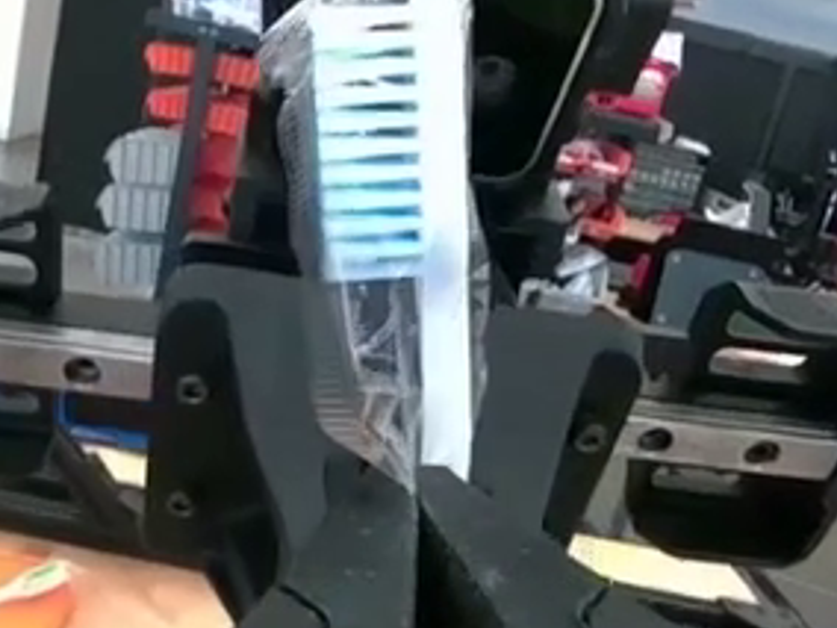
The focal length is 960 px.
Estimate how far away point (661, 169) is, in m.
3.75
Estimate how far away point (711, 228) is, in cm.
214.6
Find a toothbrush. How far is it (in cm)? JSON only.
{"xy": [387, 45], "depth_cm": 11.1}
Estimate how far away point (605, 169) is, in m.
2.19
